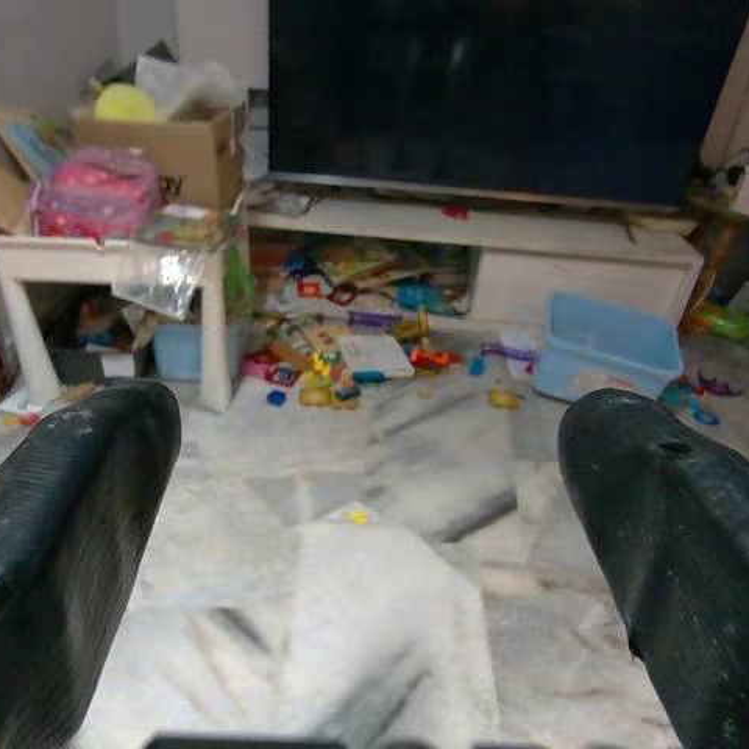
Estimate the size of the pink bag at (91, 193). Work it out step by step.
True size ≈ 23.0 cm
Edges: (37, 191), (160, 197)
Size in the image = √((160 − 37)² + (197 − 191)²) = 123 px
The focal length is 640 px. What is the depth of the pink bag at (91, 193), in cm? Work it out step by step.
Distance from the camera = focal length × true size ÷ size in the image = 640 × 23.0 ÷ 123 = 119.7 cm
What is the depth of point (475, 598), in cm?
107.4
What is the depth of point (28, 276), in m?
1.27
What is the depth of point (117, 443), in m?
0.08
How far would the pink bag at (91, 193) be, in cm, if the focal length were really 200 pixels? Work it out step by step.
Distance from the camera = focal length × true size ÷ size in the image = 200 × 23.0 ÷ 123 = 37.4 cm
